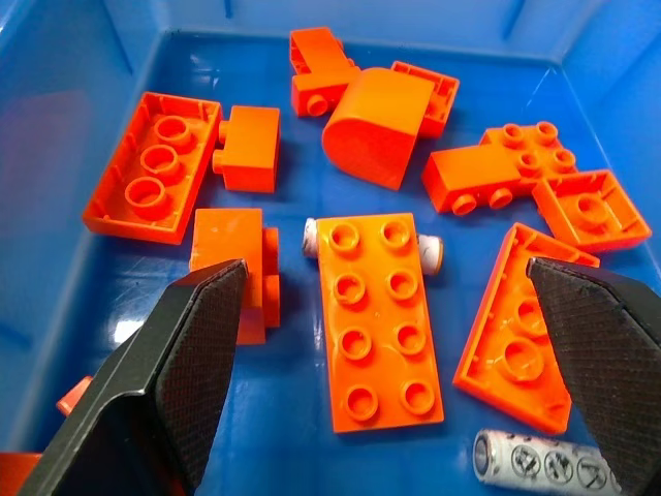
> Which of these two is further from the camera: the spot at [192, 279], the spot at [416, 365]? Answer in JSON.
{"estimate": "spot at [416, 365]"}
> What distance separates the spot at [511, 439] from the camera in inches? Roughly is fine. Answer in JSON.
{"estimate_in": 4}
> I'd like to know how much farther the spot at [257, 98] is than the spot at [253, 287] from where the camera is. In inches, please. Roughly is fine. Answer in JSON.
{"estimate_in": 3}
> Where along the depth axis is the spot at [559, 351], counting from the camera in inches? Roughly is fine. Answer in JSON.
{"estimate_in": 4}
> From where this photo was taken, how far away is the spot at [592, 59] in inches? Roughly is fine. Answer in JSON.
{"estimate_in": 8}
